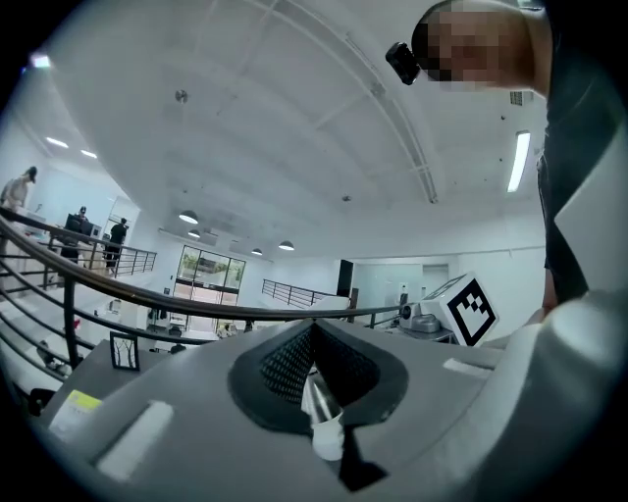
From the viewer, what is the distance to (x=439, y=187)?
7.880 ft

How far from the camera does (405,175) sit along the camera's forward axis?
267.2cm

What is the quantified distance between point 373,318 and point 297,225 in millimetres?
4863

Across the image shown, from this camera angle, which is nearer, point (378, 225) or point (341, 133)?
point (341, 133)

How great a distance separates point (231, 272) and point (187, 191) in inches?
164.24

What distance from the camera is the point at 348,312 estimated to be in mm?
1510

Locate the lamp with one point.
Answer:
[322,418]

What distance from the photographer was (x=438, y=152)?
174.5cm

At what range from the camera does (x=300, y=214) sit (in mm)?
5270

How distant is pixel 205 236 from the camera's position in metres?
5.760

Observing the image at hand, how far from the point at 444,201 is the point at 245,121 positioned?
4510 millimetres

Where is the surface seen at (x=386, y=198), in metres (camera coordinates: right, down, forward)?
(1.910, -1.341, 3.609)

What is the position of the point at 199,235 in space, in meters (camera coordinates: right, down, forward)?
(-4.758, -0.541, 5.259)

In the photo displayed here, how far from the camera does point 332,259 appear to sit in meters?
5.442

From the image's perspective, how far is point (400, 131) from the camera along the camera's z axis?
163.8cm

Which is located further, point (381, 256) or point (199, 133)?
point (381, 256)

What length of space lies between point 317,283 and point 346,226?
2456 mm

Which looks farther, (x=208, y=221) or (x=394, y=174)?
(x=208, y=221)
